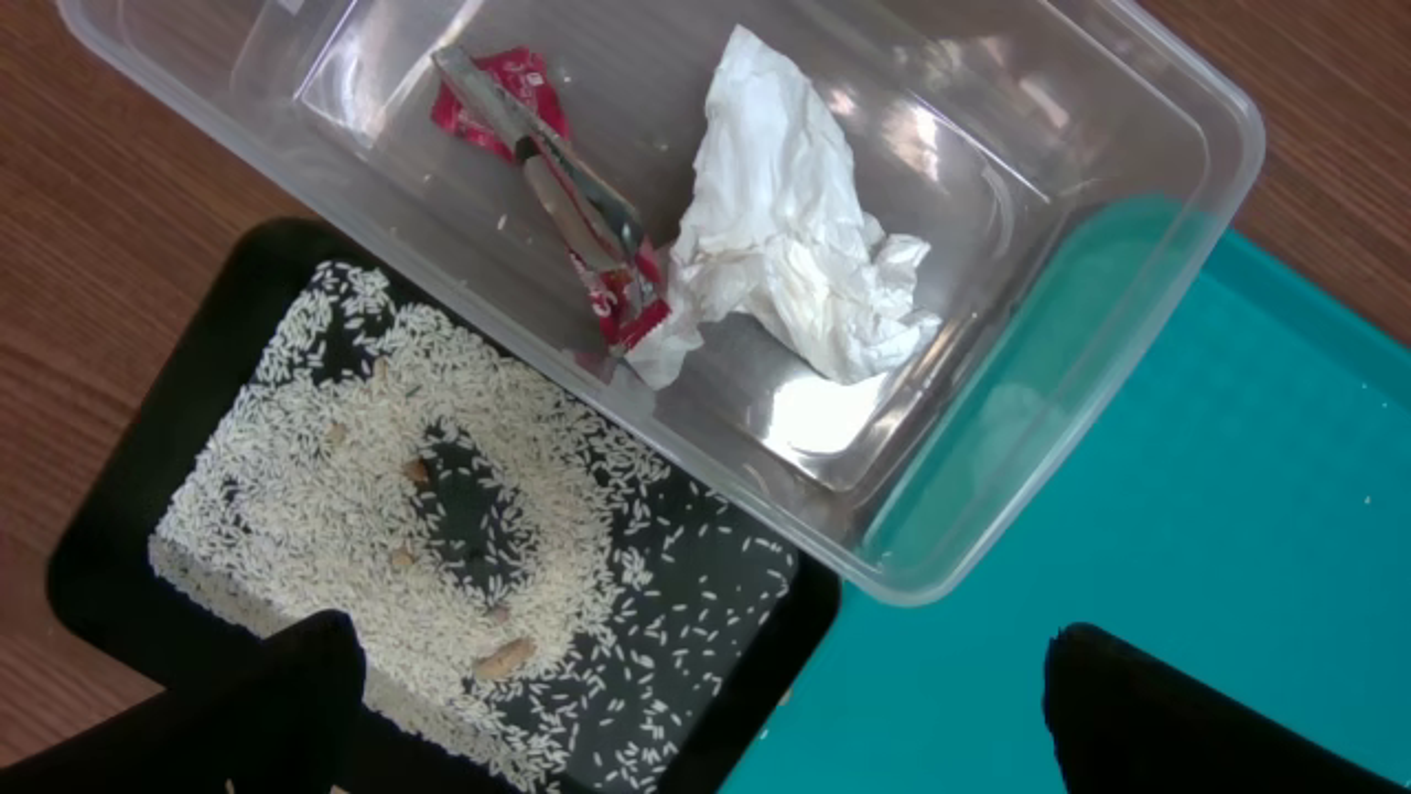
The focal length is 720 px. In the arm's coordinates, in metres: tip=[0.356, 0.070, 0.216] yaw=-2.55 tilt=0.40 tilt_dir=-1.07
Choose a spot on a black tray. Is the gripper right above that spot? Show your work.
Black tray: at (120, 607)
Spot straight below the gripper: (685, 448)
Offset right in the image ≈ -0.233 m
Offset up in the image ≈ -0.067 m
Image right, in the arm's axes = (cos(yaw), sin(yaw)) = (cos(-2.55), sin(-2.55)) = (-0.830, -0.558)
Image up, in the arm's axes = (-sin(yaw), cos(yaw)) = (0.558, -0.830)
Move = offset right × image right + offset up × image up = -0.233 × (-0.830, -0.558) + (-0.067) × (0.558, -0.830) = (0.156, 0.186) m
New position = tip + move = (0.356, 0.070) + (0.156, 0.186) = (0.512, 0.256) m
Length of the move = √(0.156² + 0.186²) = 0.243 m
Lined up (within 0.02 m)? 0.243 ≥ 0.02, so no
